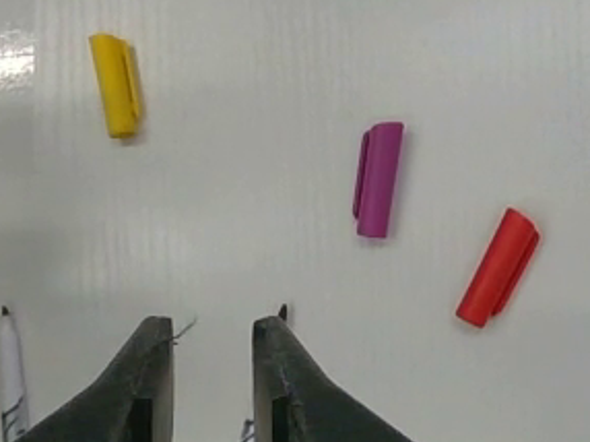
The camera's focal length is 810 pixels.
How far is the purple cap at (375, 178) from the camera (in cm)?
28.6
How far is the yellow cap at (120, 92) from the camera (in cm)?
32.9
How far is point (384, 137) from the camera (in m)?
0.290
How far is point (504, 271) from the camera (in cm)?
27.7
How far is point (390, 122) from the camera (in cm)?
29.0
